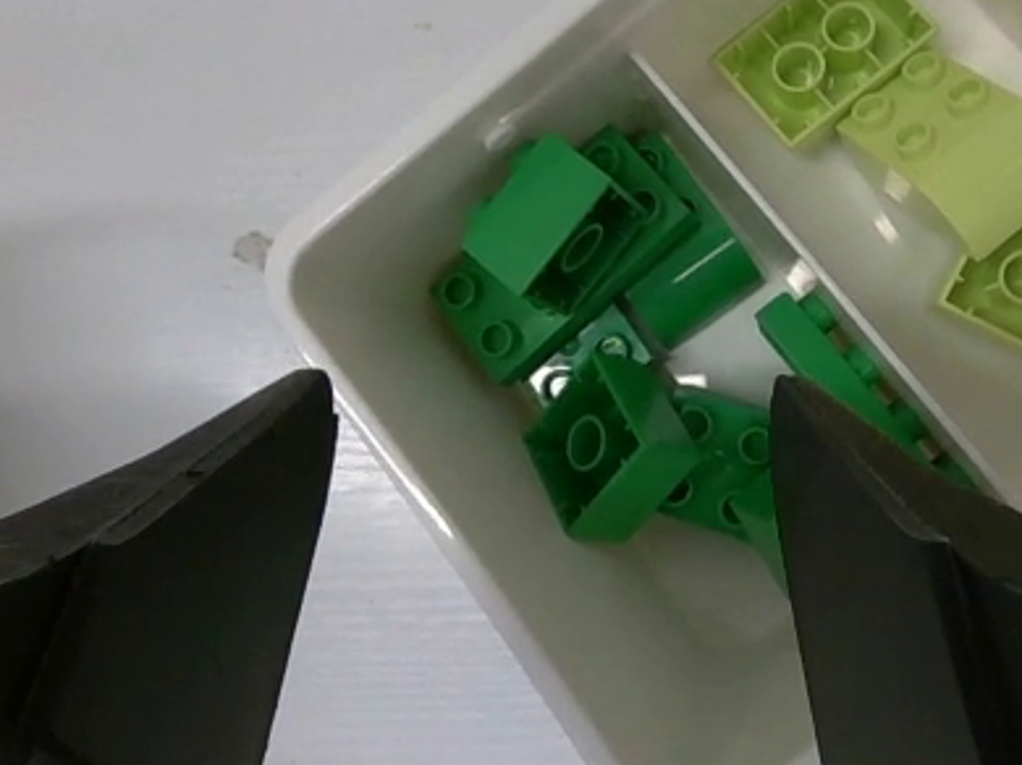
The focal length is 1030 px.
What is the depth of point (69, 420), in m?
0.311
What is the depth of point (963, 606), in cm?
7.4
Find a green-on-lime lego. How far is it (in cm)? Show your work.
Position in the image: (845, 27)
Edge pixels: (786, 1), (866, 91)
Apparent span = √((866 - 786)² + (91 - 1)²) = 120 px
Actual span ≈ 3.1 cm
Depth = focal length · actual span / apparent span = 1030 · 3.1 / 120 = 26.6 cm
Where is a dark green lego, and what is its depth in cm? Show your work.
Position in the image: (611, 451)
Edge pixels: (553, 505), (664, 394)
Apparent span = √((664 - 553)² + (505 - 394)²) = 157 px
Actual span ≈ 3.7 cm
Depth = focal length · actual span / apparent span = 1030 · 3.7 / 157 = 24.3 cm
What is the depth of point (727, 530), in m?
0.248
